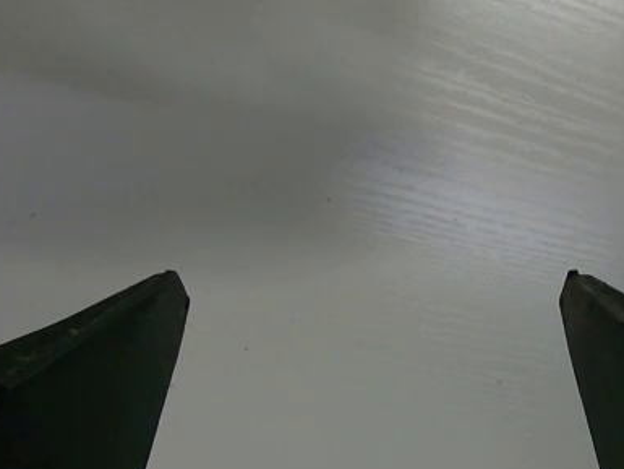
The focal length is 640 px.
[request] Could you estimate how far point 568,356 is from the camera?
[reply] 0.246 m
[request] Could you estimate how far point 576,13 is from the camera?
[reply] 0.177 m
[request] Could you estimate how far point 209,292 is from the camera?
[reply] 0.226 m
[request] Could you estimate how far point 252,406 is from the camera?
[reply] 0.254 m
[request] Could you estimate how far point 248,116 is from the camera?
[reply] 0.194 m
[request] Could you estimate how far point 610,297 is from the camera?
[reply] 0.116 m
